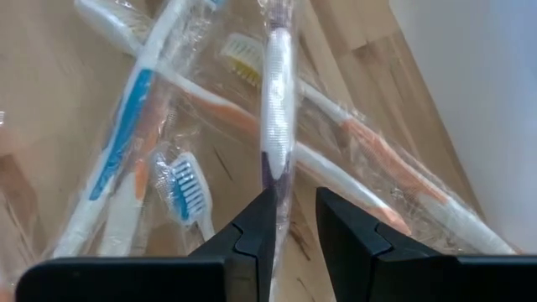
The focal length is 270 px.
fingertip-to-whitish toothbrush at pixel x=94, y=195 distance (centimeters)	9
